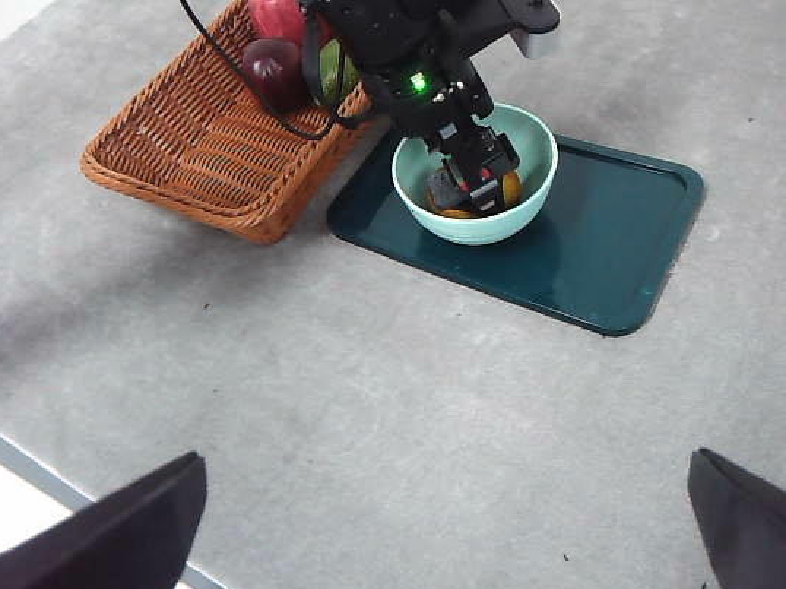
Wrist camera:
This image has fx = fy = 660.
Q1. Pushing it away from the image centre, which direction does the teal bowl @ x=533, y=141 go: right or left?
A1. right

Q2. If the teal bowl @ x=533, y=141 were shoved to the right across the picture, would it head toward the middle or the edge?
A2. the edge

